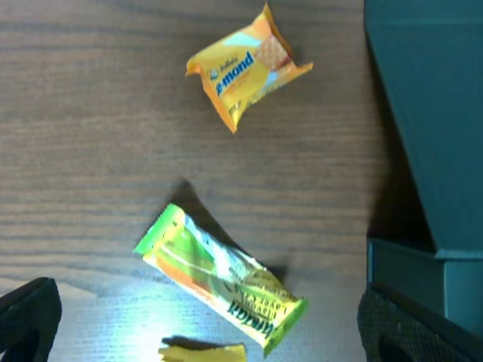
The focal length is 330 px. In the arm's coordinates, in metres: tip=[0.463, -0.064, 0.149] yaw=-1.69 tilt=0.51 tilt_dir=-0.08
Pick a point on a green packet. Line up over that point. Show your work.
Green packet: at (211, 269)
Spot straight below the gripper: (209, 239)
Error right in the image ≈ 0.002 m
Error up in the image ≈ -0.021 m
Image right, in the arm's axes = (cos(yaw), sin(yaw)) = (cos(-1.69), sin(-1.69)) = (-0.119, -0.993)
Image up, in the arm's axes = (-sin(yaw), cos(yaw)) = (0.993, -0.119)
Move = error right · image right + error up · image up = 0.002 · (-0.119, -0.993) + (-0.021) · (0.993, -0.119) = (-0.021, 0.001) m
Target = tip + move = (0.463, -0.064) + (-0.021, 0.001) = (0.442, -0.063) m
Length of the move = √((-0.021)² + 0.001²) = 0.021 m
Already lined up (within 0.02 m)? 0.021 ≥ 0.02, so no
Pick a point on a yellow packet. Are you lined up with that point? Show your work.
Yellow packet: at (246, 66)
Spot straight below the gripper: (209, 239)
Error right in the image ≈ 0.024 m
Error up in the image ≈ 0.121 m
Image right, in the arm's axes = (cos(yaw), sin(yaw)) = (cos(-1.69), sin(-1.69)) = (-0.119, -0.993)
Image up, in the arm's axes = (-sin(yaw), cos(yaw)) = (0.993, -0.119)
Move = error right · image right + error up · image up = 0.024 · (-0.119, -0.993) + 0.121 · (0.993, -0.119) = (0.117, -0.038) m
Target = tip + move = (0.463, -0.064) + (0.117, -0.038) = (0.580, -0.102) m
Length of the move = √(0.117² + (-0.038)²) = 0.123 m
Lined up (within 0.02 m)? 0.123 ≥ 0.02, so no
